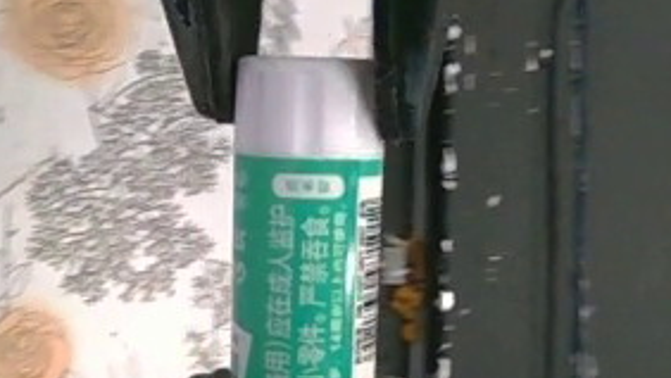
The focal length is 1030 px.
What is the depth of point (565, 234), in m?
0.398
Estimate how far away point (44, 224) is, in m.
0.314
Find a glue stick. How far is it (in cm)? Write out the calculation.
Position in the image: (305, 136)
Endpoints: (233, 342), (374, 344)
Apparent span = √((374 - 233)² + (344 - 342)²) = 141 px
Real span ≈ 1.8 cm
Distance from the camera = focal length · real span / apparent span = 1030 · 1.8 / 141 = 13.1 cm
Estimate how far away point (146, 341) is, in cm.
32.6
